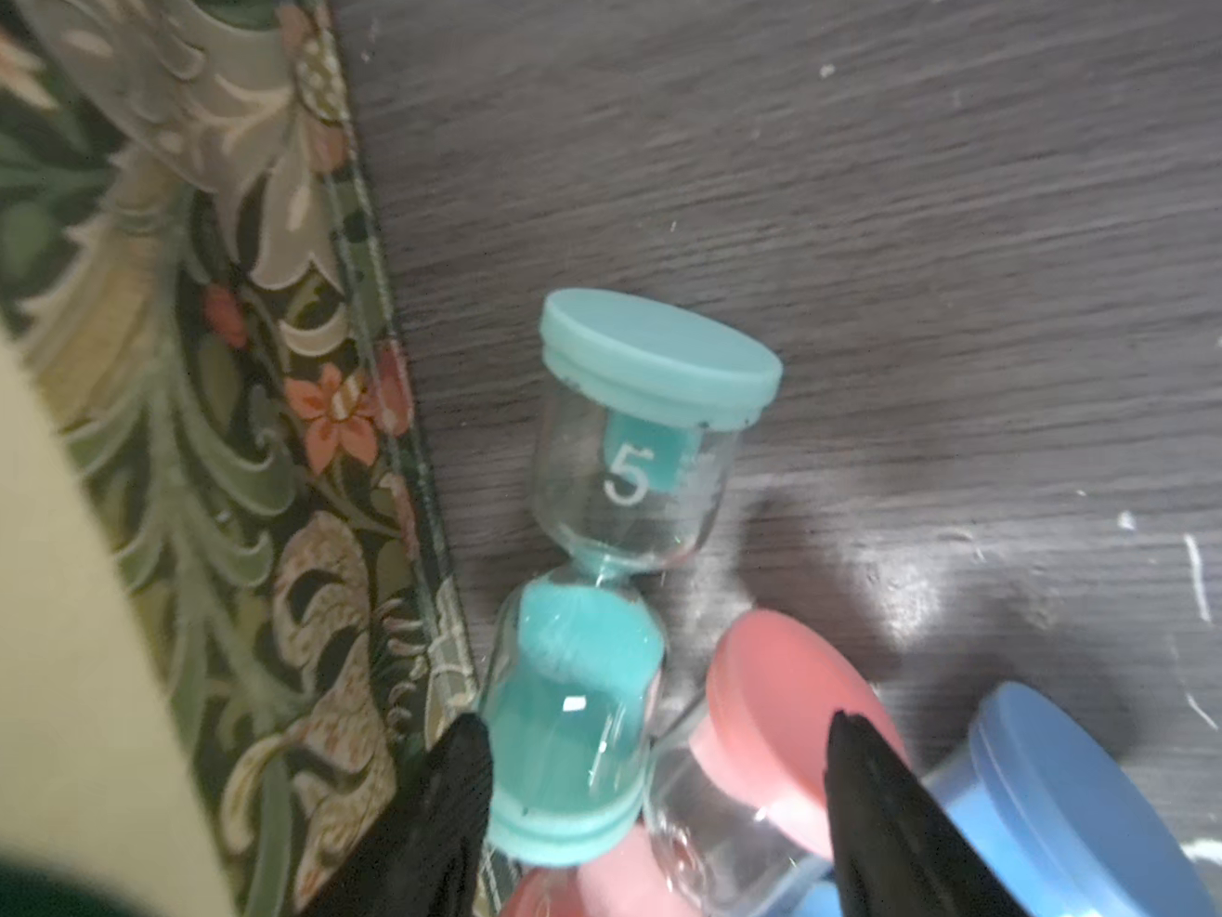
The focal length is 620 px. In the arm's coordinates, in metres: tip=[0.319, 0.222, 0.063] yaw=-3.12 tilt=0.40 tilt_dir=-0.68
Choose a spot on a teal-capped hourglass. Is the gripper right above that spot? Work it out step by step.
Teal-capped hourglass: at (661, 385)
Going straight down, the gripper lands at: (730, 628)
Offset right in the picture ~ -0.009 m
Offset up in the picture ~ 0.048 m
Picture right, in the arm's axes = (cos(yaw), sin(yaw)) = (cos(-3.12), sin(-3.12)) = (-1.000, -0.022)
Picture up, in the arm's axes = (-sin(yaw), cos(yaw)) = (0.022, -1.000)
Move = offset right * picture right + offset up * picture up = -0.009 * (-1.000, -0.022) + 0.048 * (0.022, -1.000) = (0.010, -0.048) m
Goal = tip + move = (0.319, 0.222) + (0.010, -0.048) = (0.329, 0.174) m
Distance to move = sqrt(0.010**2 + (-0.048)**2) = 0.049 m
Lined up (within 0.02 m)? 0.049 >= 0.02, so no
